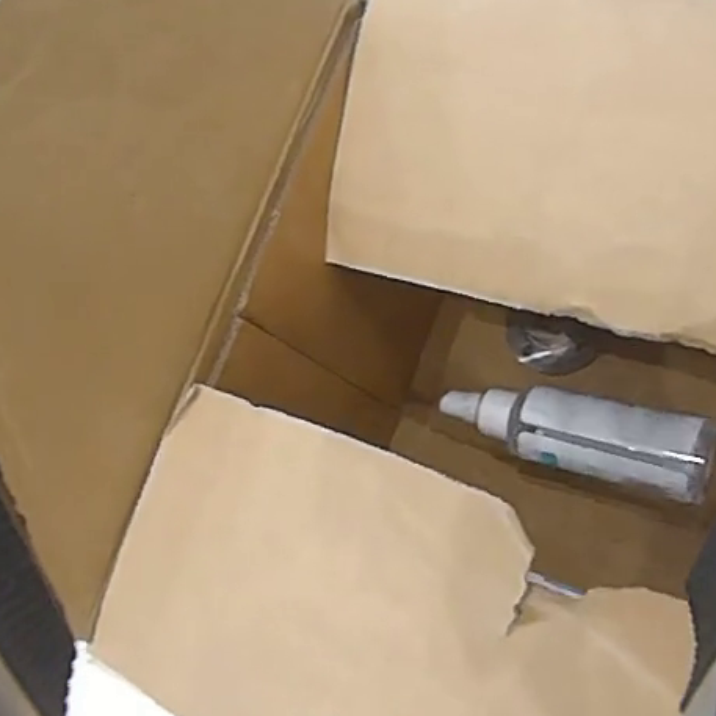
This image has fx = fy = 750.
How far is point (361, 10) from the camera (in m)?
0.320
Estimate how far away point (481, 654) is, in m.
0.229
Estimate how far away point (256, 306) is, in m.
0.318
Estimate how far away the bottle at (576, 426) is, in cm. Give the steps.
Physical span ≈ 3.4 cm
Opposite edges: (568, 472), (583, 395)
Apparent span = √((583 - 568)² + (472 - 395)²) = 78 px
Distance from the camera = focal length · physical span / apparent span = 750 · 3.4 / 78 = 32.7 cm
